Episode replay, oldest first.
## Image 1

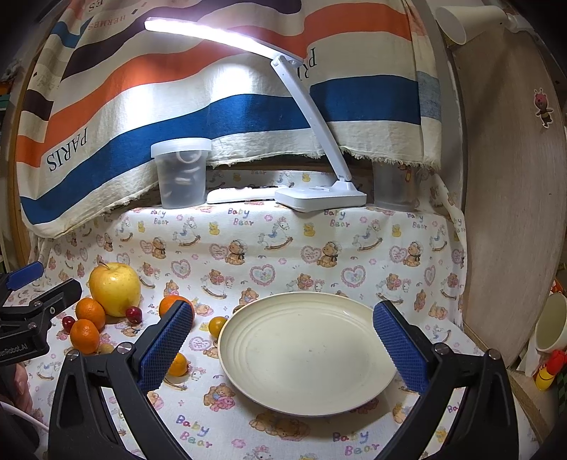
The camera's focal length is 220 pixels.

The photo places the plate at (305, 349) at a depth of 224 millimeters.
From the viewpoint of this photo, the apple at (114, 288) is 230 millimeters away.
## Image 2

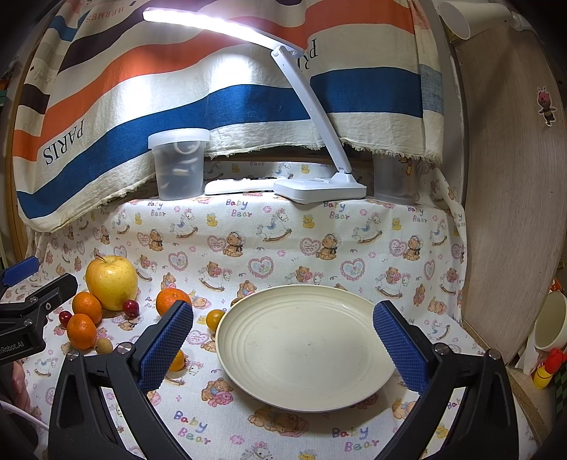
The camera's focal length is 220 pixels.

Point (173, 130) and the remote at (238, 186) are 136 millimeters apart.
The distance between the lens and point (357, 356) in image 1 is 207 millimeters.
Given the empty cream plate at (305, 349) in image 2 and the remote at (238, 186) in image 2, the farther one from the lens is the remote.
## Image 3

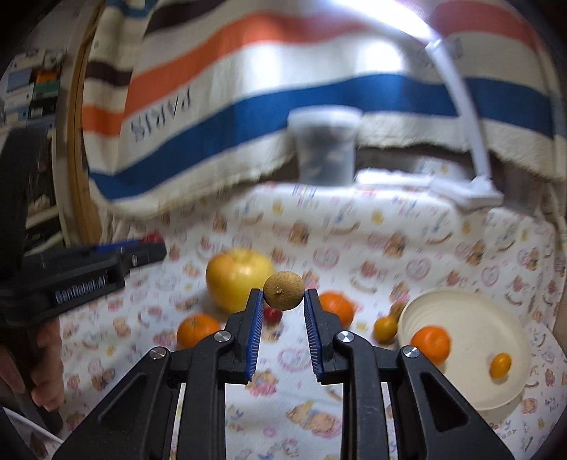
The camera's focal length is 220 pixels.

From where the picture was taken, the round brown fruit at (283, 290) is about 119 millimeters away.
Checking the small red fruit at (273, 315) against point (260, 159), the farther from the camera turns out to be point (260, 159).
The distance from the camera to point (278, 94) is 260 millimeters.
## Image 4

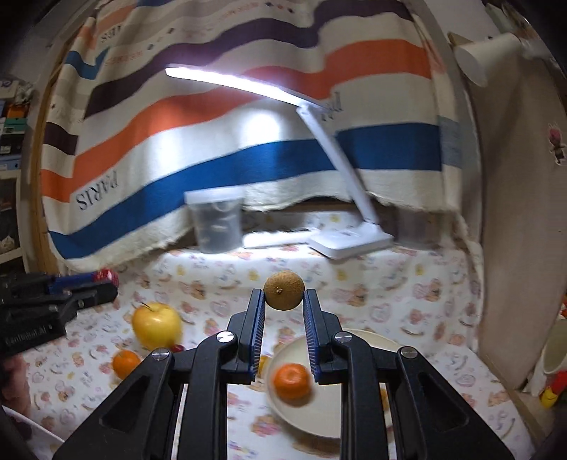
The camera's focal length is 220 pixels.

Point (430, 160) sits 224 millimeters from the camera.
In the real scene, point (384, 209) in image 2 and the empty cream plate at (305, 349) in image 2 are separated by 217 millimeters, point to point.
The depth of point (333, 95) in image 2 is 245 millimeters.
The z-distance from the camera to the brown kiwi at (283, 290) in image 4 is 119 millimeters.
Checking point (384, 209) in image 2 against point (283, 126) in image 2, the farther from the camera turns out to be point (283, 126) in image 2.
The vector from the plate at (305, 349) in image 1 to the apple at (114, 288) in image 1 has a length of 266 millimeters.
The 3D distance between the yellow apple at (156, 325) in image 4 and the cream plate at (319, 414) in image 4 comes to 258 millimeters.
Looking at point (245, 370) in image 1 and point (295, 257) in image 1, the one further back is point (295, 257) in image 1.
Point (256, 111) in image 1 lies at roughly 302 millimeters from the camera.
